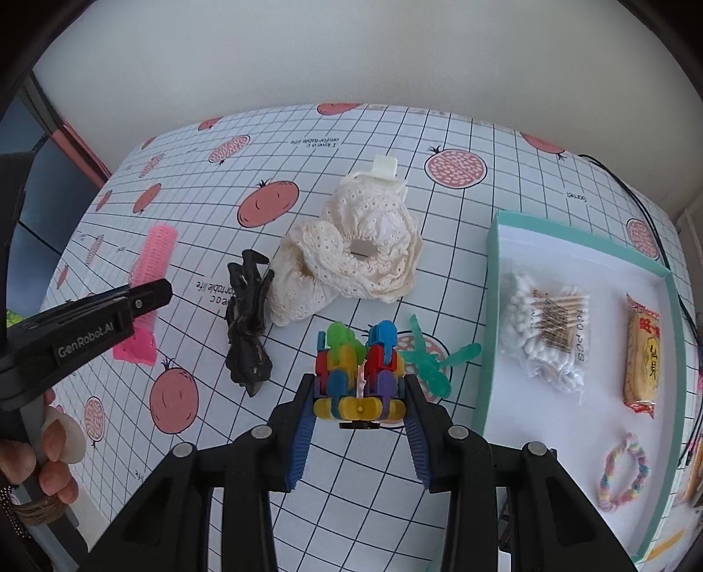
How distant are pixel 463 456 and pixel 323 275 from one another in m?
0.133

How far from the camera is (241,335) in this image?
175 millimetres

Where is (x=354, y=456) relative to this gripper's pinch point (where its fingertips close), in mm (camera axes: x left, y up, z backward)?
(1, -61, -30)

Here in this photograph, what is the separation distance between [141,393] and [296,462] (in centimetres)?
24.3

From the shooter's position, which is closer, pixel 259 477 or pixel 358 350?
pixel 259 477

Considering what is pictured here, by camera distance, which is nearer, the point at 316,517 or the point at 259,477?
the point at 259,477

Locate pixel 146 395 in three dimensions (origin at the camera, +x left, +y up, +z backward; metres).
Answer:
(0.208, -0.087, -0.201)

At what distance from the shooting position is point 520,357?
5.50 inches

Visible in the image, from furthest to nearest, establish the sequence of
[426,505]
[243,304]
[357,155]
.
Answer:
1. [357,155]
2. [243,304]
3. [426,505]

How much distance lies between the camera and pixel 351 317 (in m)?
0.196

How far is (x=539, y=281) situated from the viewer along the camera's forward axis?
14.8 centimetres

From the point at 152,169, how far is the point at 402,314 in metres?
0.574

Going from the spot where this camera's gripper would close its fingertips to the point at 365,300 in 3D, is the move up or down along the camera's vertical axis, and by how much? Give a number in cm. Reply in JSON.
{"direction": "up", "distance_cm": 4.3}

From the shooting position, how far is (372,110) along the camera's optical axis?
0.298 metres

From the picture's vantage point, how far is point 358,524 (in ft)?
0.459

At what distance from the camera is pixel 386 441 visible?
0.526 feet

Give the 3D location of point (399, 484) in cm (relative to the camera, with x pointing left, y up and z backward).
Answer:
(-2.9, -11.4, -14.8)

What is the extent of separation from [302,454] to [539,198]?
11.38 inches

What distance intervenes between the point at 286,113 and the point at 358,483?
47.4 centimetres

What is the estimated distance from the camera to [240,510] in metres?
0.045

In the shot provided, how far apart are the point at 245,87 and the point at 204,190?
0.317 m

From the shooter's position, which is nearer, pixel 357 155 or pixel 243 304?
pixel 243 304

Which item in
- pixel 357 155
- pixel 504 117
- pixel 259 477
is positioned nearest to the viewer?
pixel 259 477

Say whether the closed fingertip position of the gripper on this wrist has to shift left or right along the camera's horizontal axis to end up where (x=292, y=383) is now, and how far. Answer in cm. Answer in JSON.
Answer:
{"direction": "left", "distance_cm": 4.5}

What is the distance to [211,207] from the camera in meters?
0.277

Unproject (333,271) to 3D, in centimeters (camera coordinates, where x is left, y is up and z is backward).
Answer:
(1.3, 2.3, -16.7)

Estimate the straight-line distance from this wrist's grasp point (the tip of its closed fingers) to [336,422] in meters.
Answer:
0.058
